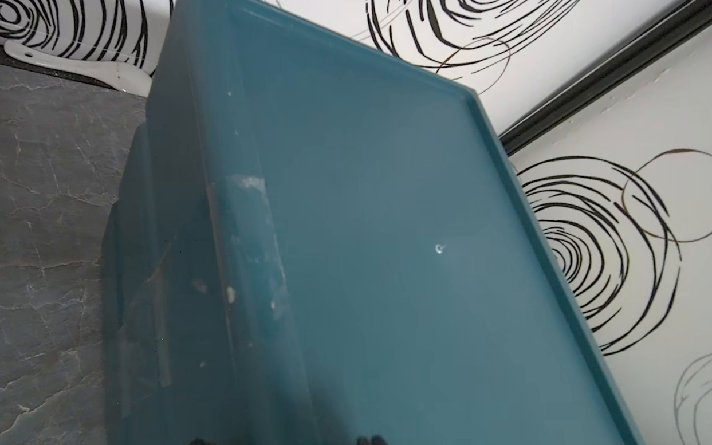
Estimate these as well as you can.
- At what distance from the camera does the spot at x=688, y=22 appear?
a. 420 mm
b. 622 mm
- b. 622 mm
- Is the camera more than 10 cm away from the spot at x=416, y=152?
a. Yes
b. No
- a. Yes
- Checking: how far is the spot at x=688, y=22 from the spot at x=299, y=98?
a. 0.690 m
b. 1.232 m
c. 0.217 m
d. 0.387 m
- a. 0.690 m
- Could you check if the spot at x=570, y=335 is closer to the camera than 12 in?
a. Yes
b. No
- a. Yes
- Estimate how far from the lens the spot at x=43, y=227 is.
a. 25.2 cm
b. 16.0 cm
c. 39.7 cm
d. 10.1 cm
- a. 25.2 cm
